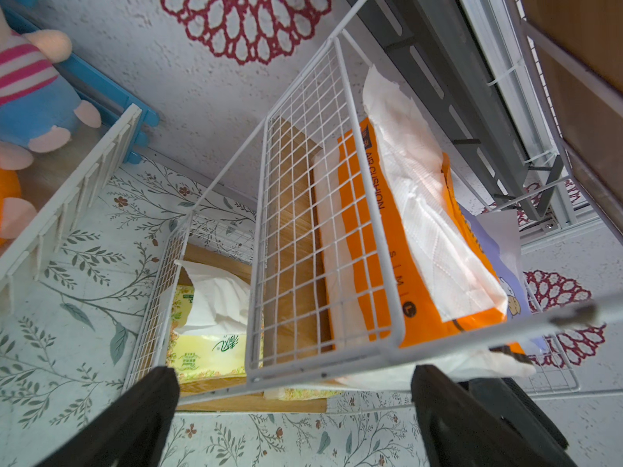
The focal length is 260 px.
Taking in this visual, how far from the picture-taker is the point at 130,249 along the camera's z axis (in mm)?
327

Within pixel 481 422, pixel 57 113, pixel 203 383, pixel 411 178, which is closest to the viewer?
pixel 481 422

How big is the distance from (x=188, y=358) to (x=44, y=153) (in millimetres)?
229

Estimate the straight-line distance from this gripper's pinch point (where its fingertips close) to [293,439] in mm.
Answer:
360

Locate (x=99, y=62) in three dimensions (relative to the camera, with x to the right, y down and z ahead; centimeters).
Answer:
(-27.3, -20.7, 32.3)

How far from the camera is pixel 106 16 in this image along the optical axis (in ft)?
0.945

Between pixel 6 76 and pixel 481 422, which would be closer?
pixel 481 422

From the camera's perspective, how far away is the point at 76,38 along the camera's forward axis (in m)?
0.302

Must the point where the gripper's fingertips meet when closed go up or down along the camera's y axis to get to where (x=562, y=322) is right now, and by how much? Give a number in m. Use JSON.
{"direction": "up", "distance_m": 0.034}

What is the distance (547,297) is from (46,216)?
36.81 inches

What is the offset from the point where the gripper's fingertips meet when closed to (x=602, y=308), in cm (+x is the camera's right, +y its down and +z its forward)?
(5.5, -3.7, -4.7)

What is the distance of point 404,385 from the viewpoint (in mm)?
151

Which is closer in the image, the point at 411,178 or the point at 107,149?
the point at 411,178

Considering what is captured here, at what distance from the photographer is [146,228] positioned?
0.352 meters

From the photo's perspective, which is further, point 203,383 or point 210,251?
point 210,251

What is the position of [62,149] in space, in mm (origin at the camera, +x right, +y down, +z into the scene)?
(-246, -78, 248)

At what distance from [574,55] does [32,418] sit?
1.494ft

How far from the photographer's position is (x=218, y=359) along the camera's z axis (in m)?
0.280

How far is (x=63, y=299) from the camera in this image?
263mm

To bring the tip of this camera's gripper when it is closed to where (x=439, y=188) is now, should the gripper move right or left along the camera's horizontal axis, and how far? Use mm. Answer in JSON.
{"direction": "right", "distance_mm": 87}

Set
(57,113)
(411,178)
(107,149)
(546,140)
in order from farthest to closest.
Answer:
(546,140)
(107,149)
(57,113)
(411,178)

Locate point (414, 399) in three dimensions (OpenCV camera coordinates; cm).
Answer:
(3.8, 5.9, 10.0)

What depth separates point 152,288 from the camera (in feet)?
1.055

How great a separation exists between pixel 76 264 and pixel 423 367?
0.357 m

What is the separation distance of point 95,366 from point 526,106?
609 mm

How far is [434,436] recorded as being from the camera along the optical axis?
0.086 metres

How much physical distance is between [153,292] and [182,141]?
23.7cm
